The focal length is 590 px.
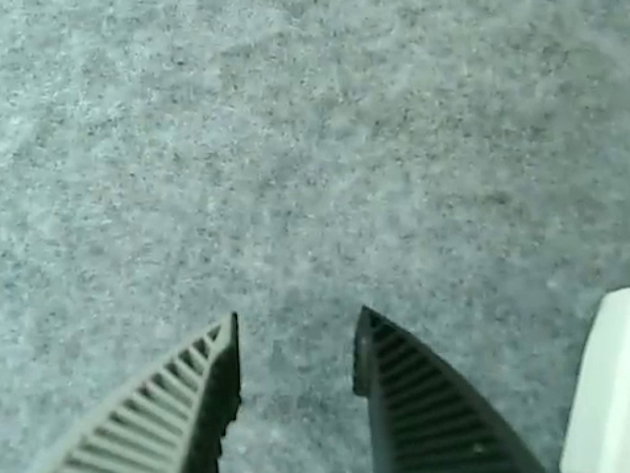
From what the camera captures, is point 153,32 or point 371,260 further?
point 153,32

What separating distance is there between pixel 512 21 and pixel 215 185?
0.329 ft

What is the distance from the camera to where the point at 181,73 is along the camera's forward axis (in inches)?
6.96

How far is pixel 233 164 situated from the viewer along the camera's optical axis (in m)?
0.169

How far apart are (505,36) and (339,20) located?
1.94 inches

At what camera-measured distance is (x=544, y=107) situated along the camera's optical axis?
6.71 inches

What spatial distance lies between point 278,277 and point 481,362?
0.186 feet

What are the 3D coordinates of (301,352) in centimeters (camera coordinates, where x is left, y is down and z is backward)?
(0.4, 3.0, -15.5)

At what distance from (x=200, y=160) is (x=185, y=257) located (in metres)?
0.029

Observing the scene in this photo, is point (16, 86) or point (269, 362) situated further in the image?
point (16, 86)

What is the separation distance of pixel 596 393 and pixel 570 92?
0.084 meters

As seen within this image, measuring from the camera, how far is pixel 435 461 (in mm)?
86

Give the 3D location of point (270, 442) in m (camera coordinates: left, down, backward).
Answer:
(0.011, 0.052, -0.150)

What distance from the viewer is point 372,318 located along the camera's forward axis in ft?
0.426

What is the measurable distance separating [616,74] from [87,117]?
154 mm

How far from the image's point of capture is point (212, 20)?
18.1cm

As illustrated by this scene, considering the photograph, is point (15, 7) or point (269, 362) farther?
point (15, 7)

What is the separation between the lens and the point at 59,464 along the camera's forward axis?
83mm

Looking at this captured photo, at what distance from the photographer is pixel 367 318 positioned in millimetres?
130

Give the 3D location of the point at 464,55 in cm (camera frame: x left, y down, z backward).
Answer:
(-4.4, -5.3, -17.5)

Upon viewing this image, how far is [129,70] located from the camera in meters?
0.178
